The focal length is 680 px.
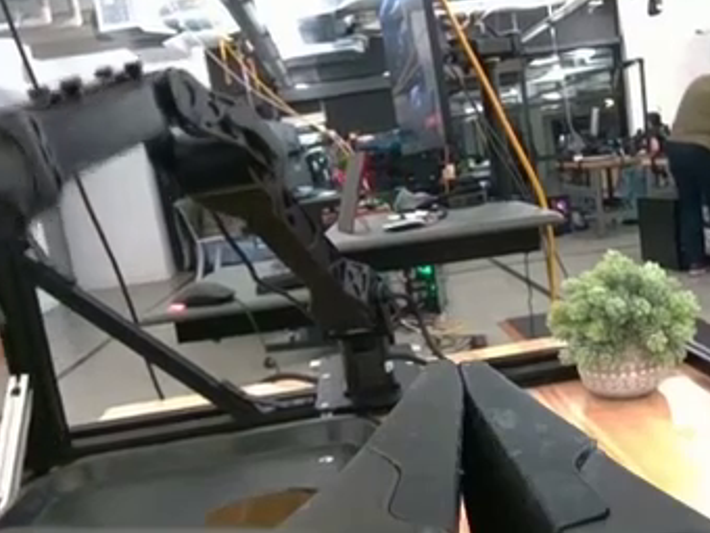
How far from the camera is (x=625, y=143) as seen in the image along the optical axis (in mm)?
5512

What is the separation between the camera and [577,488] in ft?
0.211

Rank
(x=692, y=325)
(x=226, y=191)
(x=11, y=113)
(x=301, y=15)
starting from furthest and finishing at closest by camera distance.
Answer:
1. (x=301, y=15)
2. (x=692, y=325)
3. (x=226, y=191)
4. (x=11, y=113)

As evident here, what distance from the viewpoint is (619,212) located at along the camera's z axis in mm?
5598

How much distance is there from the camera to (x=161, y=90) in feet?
1.512

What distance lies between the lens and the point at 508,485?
0.075m

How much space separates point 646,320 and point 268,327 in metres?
0.755

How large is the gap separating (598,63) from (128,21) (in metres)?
3.771

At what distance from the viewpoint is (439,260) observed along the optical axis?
1232 mm

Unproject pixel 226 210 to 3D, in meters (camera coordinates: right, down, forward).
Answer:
(-0.104, -0.046, 0.567)

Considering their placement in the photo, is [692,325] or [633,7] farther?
[633,7]

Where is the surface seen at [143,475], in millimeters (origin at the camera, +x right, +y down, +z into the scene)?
(-213, 212, 700)

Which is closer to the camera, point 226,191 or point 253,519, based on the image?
point 253,519

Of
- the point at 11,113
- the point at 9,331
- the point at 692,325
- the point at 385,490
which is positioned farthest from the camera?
the point at 9,331

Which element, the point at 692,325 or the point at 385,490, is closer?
the point at 385,490

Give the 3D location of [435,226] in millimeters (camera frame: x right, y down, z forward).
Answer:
(156, -75, 1293)

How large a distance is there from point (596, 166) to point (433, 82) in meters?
4.706

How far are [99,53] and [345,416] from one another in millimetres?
5409

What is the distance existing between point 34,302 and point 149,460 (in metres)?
0.215

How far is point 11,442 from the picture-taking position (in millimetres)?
711

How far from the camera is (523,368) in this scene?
0.792m

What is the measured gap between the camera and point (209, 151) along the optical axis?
521 millimetres

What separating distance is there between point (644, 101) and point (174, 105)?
574.4cm
